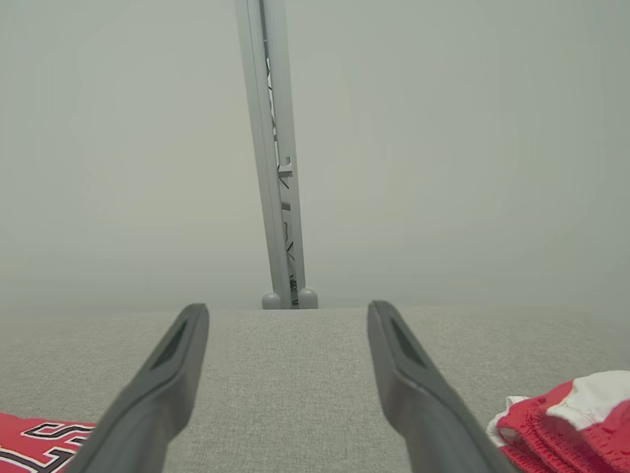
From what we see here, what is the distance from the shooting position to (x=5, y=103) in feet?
2.258

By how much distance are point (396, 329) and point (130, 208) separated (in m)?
0.752

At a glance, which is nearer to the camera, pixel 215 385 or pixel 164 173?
pixel 215 385

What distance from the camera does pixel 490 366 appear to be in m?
0.360

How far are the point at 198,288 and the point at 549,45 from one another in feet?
2.359

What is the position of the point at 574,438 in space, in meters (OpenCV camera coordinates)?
(0.158, 0.123, 0.238)

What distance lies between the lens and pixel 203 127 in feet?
2.285

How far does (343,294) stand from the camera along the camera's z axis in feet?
2.598

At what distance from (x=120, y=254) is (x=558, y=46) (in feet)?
2.711

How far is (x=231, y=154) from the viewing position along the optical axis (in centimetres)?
70.9

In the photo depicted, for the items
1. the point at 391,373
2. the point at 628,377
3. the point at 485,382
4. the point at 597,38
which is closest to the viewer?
the point at 391,373

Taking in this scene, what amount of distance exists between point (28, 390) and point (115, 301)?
1.593ft

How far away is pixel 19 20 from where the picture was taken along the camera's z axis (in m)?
0.648

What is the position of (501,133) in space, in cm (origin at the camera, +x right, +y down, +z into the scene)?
(29.8, -16.3, 67.7)

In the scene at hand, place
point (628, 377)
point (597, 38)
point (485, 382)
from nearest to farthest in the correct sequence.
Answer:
point (628, 377)
point (485, 382)
point (597, 38)

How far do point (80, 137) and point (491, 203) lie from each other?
73.9 centimetres

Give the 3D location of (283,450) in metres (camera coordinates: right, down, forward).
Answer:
(-0.023, 0.156, 0.273)

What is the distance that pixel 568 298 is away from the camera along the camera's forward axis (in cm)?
75.4

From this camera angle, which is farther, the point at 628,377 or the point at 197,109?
the point at 197,109

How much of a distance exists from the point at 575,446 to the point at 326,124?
57.2 centimetres

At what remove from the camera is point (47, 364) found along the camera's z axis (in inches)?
15.12

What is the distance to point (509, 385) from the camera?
334 mm
